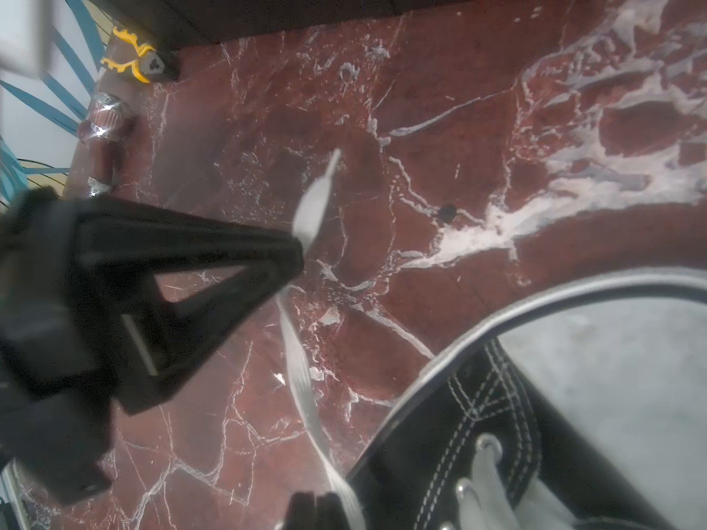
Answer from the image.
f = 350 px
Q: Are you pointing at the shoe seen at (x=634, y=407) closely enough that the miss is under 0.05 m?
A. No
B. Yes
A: A. No
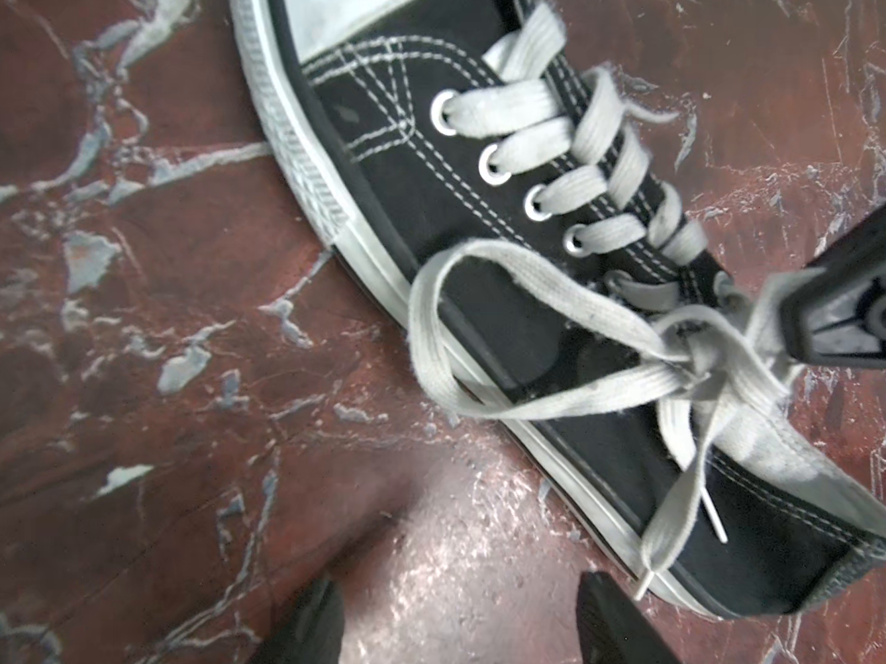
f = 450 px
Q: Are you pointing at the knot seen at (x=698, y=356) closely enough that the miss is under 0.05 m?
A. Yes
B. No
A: B. No
